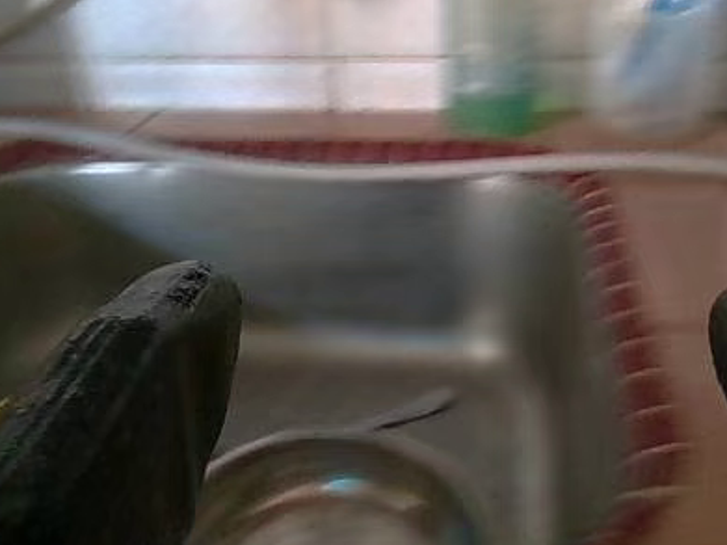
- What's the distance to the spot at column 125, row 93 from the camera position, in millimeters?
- 568 mm.
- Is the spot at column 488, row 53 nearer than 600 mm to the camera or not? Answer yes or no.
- Yes.
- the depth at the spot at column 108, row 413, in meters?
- 0.067 m.
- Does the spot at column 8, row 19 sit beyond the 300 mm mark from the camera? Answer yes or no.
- Yes.
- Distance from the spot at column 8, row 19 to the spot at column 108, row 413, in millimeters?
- Close to 578 mm.
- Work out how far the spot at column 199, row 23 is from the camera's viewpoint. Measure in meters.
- The depth is 0.532 m.
